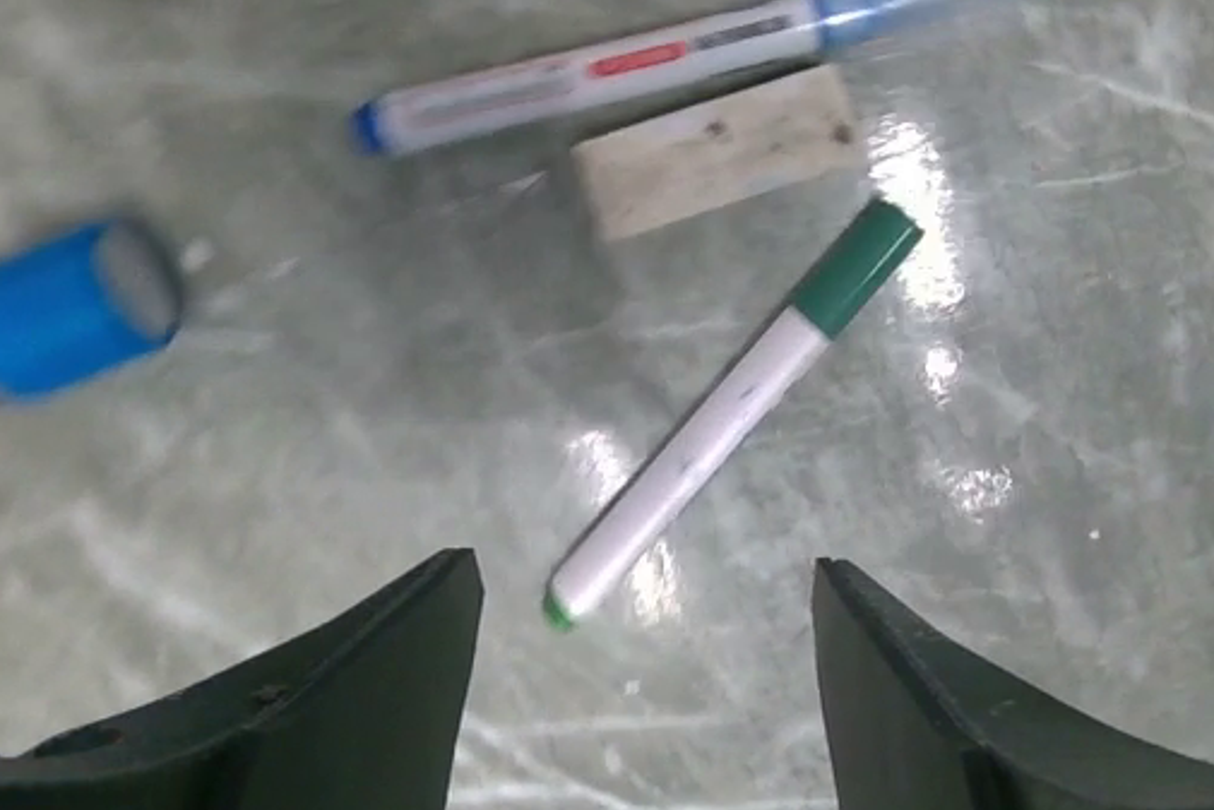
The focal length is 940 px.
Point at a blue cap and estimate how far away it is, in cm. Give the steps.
Location: (49, 318)
Edge pixels: (41, 248), (94, 374)
Span in the image = sqrt((94 - 41)^2 + (374 - 248)^2) = 137 px
Physical span: about 2.5 cm
Depth = focal length * physical span / span in the image = 940 * 2.5 / 137 = 17.2 cm
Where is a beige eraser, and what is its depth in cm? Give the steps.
Location: (717, 152)
Edge pixels: (585, 194), (851, 111)
Span in the image = sqrt((851 - 585)^2 + (194 - 111)^2) = 279 px
Physical span: about 5.5 cm
Depth = focal length * physical span / span in the image = 940 * 5.5 / 279 = 18.5 cm
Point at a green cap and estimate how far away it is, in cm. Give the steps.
Location: (857, 267)
Edge pixels: (809, 320), (902, 214)
Span in the image = sqrt((902 - 809)^2 + (320 - 214)^2) = 141 px
Physical span: about 3.0 cm
Depth = focal length * physical span / span in the image = 940 * 3.0 / 141 = 20.0 cm
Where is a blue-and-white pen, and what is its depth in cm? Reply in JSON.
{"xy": [638, 63], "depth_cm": 18.2}
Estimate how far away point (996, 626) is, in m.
0.242
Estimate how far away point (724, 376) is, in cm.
21.5
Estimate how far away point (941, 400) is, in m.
0.219
